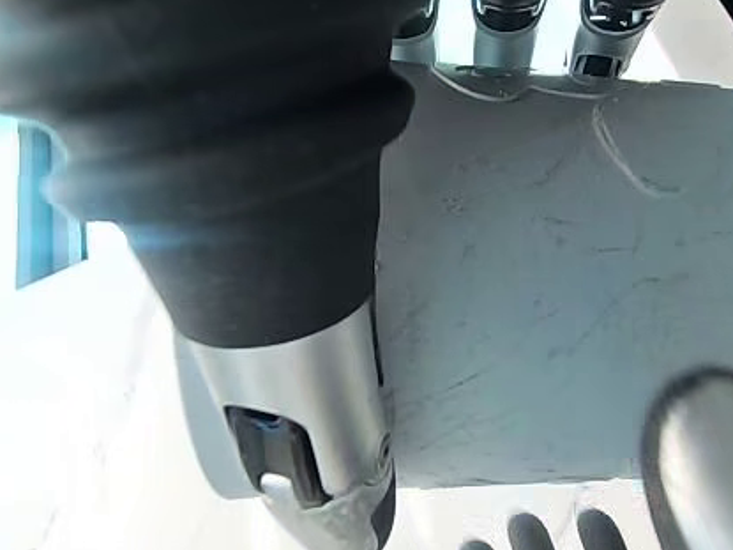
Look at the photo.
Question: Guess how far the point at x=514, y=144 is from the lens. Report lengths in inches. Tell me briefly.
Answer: Looking through the camera, the point at x=514, y=144 is about 3.5in away.

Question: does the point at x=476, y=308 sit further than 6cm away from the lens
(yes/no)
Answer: Yes

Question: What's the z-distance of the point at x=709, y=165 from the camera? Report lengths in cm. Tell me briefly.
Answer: Measured from the camera, the point at x=709, y=165 is 9.1cm away.

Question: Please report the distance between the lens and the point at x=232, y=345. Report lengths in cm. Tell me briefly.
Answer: Measured from the camera, the point at x=232, y=345 is 6.7cm away.

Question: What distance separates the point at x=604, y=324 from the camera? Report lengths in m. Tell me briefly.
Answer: The distance from the camera to the point at x=604, y=324 is 0.095m.

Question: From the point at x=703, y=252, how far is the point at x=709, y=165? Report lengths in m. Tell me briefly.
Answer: The straight-line distance between the point at x=703, y=252 and the point at x=709, y=165 is 0.015m.

